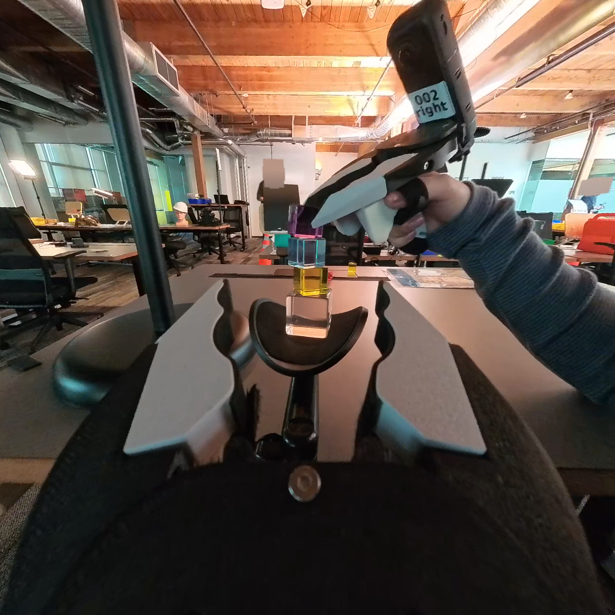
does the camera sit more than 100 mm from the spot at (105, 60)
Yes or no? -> Yes.
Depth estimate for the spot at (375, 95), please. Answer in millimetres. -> Approx. 4997 mm.
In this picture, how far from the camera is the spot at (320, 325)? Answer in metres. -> Approx. 0.236 m.
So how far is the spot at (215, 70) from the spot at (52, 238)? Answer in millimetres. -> Approx. 4139 mm.
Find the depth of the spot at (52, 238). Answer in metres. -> Approx. 4.309 m.
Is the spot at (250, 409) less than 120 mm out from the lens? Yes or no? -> No.
